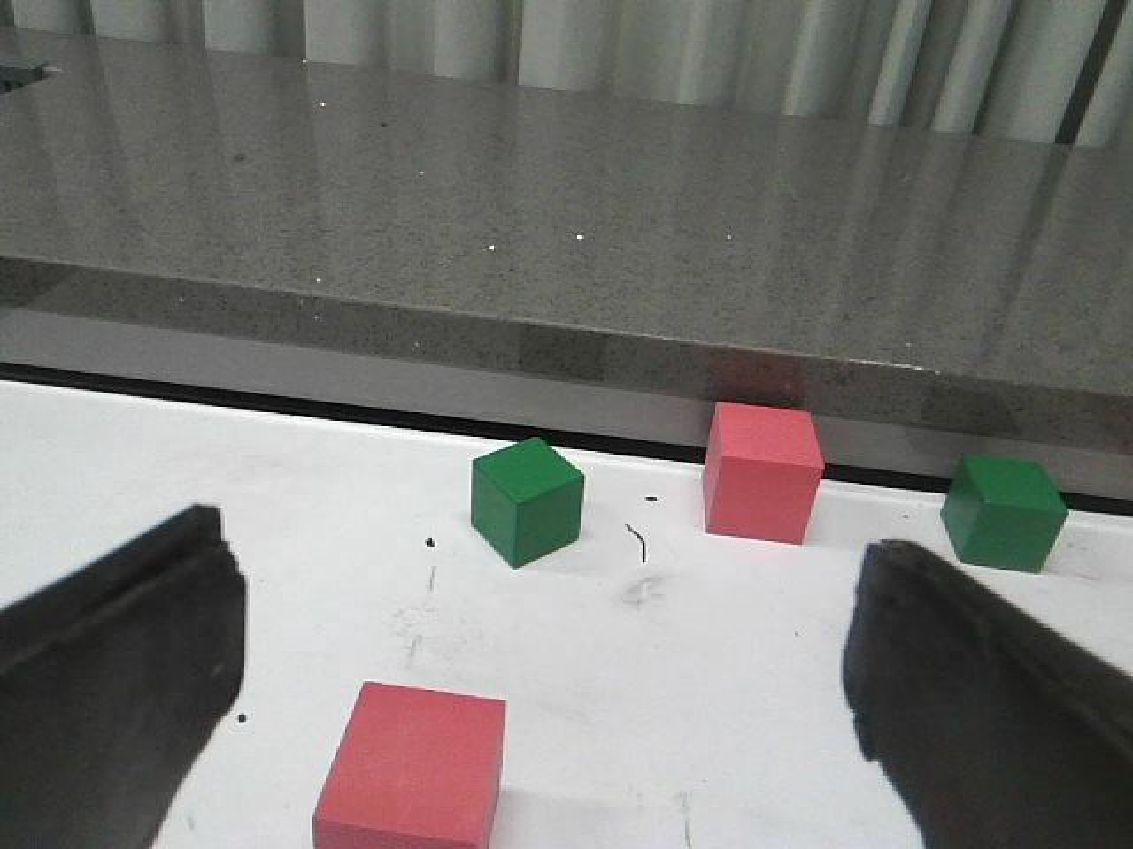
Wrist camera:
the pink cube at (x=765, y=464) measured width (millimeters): 67
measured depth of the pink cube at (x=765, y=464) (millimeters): 508
